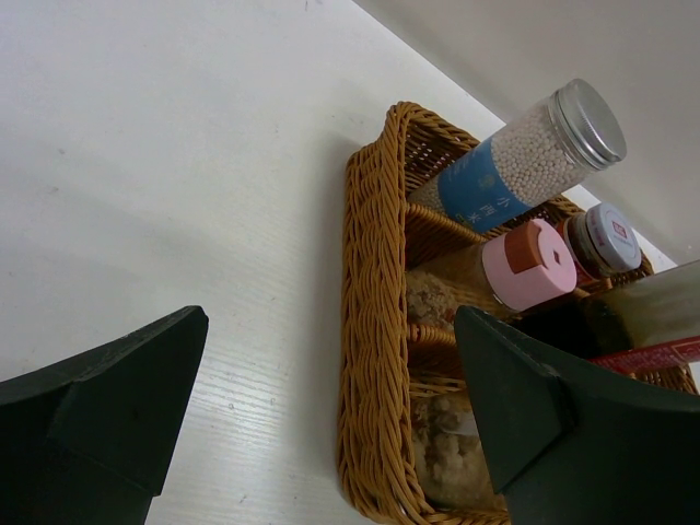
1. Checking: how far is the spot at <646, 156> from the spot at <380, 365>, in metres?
0.607 metres
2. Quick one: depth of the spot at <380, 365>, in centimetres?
22.7 centimetres
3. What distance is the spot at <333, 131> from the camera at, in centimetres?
36.0 centimetres
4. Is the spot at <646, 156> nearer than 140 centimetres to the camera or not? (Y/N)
Y
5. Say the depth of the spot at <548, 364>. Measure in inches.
3.5 inches
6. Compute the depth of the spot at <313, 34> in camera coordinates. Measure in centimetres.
39.7 centimetres
